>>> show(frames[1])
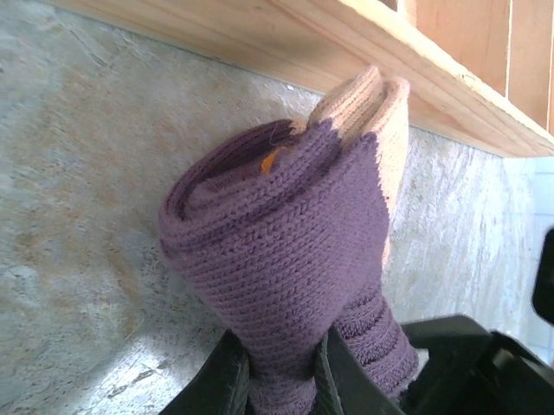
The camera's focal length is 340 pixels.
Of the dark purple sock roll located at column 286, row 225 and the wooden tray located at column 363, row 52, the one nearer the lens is the dark purple sock roll.
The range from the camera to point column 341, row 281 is 76 mm.
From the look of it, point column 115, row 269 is 92 mm from the camera.
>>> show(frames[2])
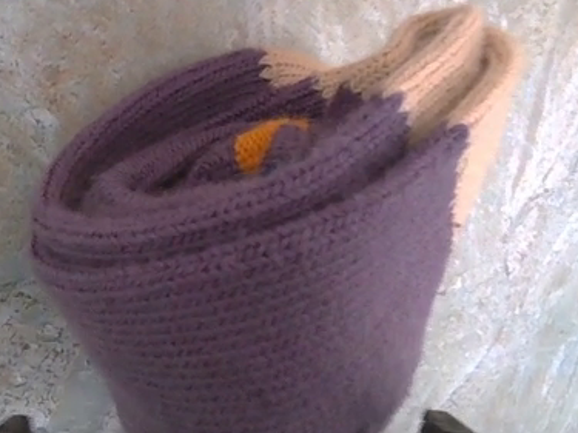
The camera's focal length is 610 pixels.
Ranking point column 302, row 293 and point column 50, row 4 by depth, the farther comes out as point column 50, row 4.
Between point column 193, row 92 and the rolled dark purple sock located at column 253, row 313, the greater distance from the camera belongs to point column 193, row 92.
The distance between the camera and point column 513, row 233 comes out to 210 mm.
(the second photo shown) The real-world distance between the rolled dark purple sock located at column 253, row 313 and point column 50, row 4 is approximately 65 mm.
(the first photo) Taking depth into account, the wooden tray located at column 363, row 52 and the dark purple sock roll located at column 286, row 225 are 66 mm apart.
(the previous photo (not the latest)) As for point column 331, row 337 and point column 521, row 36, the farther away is point column 521, row 36.
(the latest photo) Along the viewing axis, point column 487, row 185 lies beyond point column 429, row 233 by 110 mm.
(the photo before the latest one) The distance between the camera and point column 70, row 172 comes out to 84 mm.
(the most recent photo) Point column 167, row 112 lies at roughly 109 mm from the camera.
